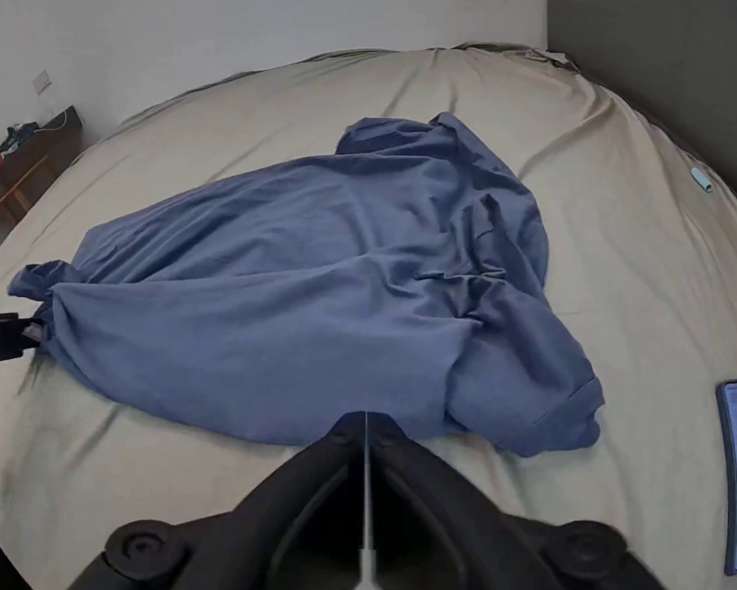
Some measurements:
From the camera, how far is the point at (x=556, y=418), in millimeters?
156 millimeters
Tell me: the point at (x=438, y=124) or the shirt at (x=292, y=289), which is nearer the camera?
the shirt at (x=292, y=289)
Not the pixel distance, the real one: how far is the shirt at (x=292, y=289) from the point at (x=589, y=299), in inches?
9.5 inches
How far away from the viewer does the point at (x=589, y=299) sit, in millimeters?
227 millimeters
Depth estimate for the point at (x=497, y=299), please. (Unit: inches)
8.2 inches
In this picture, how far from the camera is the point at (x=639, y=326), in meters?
0.202 meters
